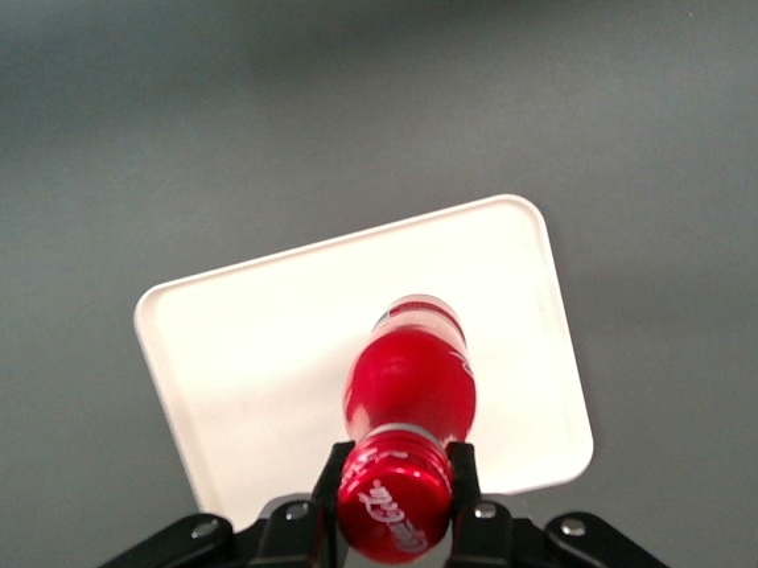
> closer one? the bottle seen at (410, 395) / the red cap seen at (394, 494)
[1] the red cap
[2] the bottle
1
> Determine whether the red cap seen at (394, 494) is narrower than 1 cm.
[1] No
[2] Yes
1
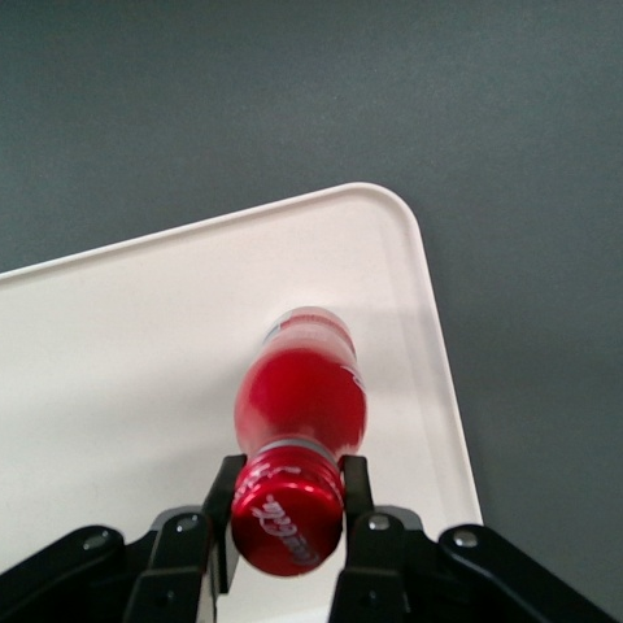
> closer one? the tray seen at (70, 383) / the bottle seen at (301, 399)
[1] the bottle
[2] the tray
1
